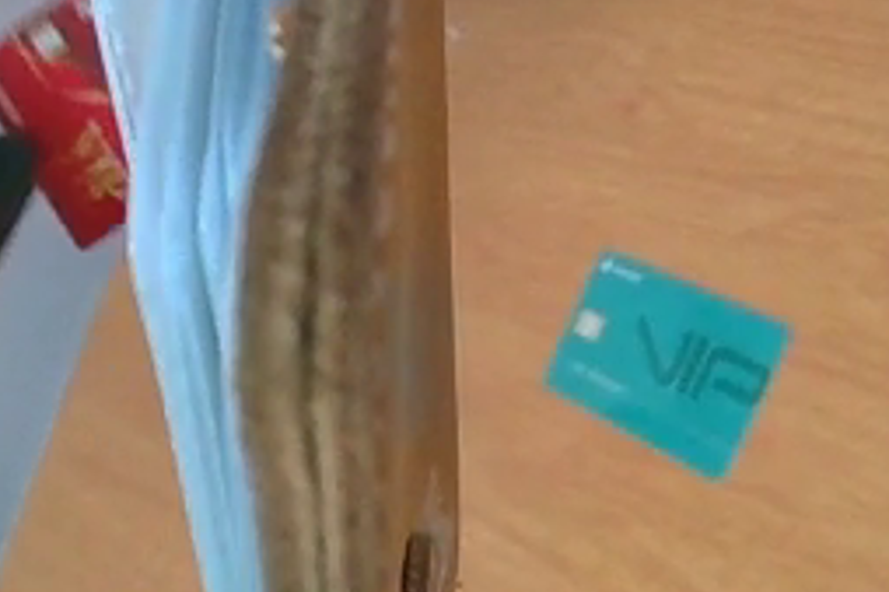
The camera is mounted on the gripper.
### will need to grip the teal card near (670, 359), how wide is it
5.2 centimeters

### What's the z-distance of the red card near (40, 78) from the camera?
43.1 centimeters

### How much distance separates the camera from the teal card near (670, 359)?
45.4 centimeters

